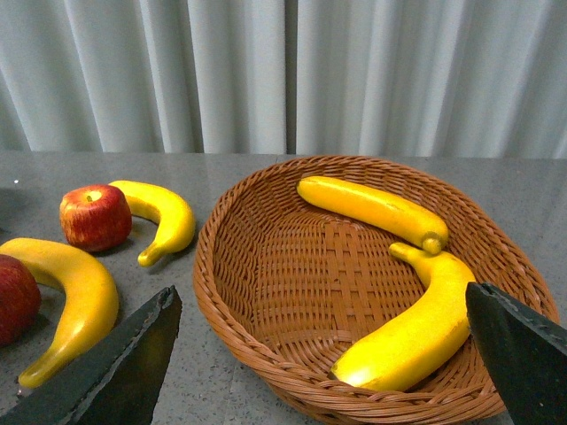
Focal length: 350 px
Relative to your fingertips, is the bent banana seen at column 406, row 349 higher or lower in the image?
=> Lower
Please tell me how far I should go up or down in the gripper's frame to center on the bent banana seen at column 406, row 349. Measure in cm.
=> down: 11.0
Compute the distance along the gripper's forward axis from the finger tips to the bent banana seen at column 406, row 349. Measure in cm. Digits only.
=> 7.1
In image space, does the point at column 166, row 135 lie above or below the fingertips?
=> Above
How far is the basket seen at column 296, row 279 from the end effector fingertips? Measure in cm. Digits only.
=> 22.8
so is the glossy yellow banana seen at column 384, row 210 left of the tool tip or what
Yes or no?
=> No
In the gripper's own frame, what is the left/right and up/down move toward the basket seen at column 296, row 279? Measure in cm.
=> right: 0.3 / down: 14.3
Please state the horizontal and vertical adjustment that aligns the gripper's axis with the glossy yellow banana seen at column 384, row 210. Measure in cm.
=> right: 9.8 / down: 11.0
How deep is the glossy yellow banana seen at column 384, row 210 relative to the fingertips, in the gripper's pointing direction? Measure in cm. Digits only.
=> 25.0
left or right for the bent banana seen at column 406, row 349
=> right
